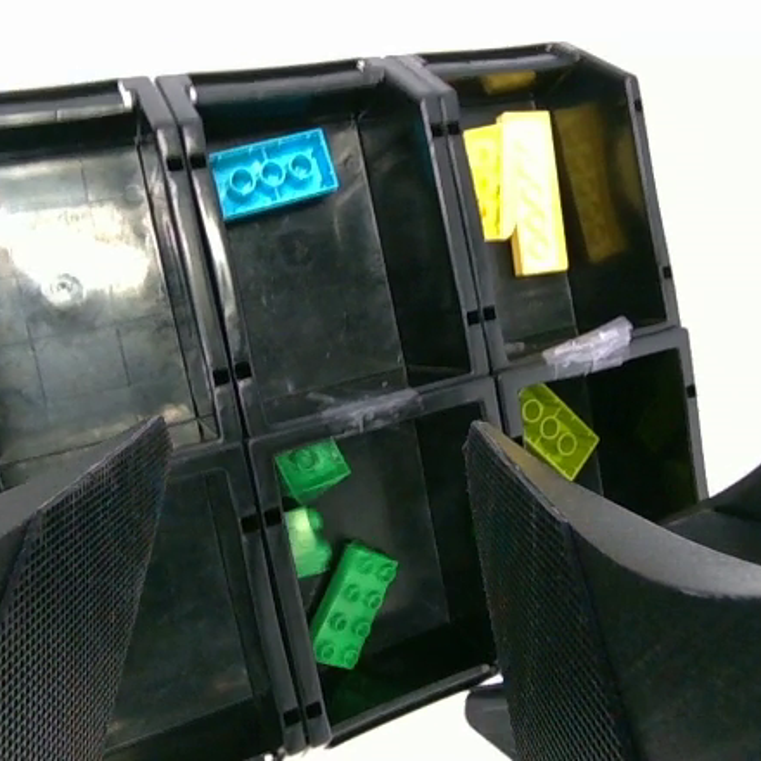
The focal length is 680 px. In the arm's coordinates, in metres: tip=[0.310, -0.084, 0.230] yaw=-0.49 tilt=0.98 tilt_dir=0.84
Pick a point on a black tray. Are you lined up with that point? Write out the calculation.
Black tray: pixel (185, 301)
Where the gripper would land if lowered vertically: (220, 409)
Gap right in the picture ≈ -0.015 m
Gap up in the picture ≈ 0.045 m
Picture right, in the arm's axes = (cos(yaw), sin(yaw)) = (cos(-0.49), sin(-0.49)) = (0.882, -0.471)
Picture up, in the arm's axes = (-sin(yaw), cos(yaw)) = (0.471, 0.882)
Move = gap right * picture right + gap up * picture up = -0.015 * (0.882, -0.471) + 0.045 * (0.471, 0.882) = (0.008, 0.047) m
Target = tip + move = (0.310, -0.084) + (0.008, 0.047) = (0.318, -0.037) m
Length of the move = sqrt(0.008^2 + 0.047^2) = 0.048 m
Lined up (within 0.02 m)? 0.048 >= 0.02, so no
